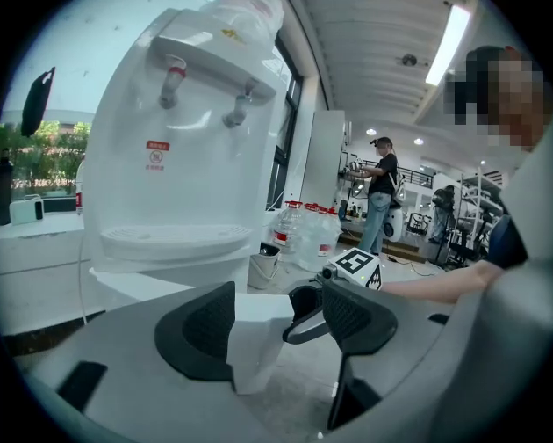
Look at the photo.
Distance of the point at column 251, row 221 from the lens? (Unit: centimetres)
The camera is 26.2 centimetres from the point at column 251, row 221.
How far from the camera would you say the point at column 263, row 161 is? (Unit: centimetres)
Roughly 24.2 centimetres.
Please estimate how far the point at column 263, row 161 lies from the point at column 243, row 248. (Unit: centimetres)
17.4 centimetres or so.
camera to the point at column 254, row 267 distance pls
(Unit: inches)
27.0 inches.
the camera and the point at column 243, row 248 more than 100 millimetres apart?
Yes
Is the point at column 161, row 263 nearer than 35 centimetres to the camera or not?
Yes
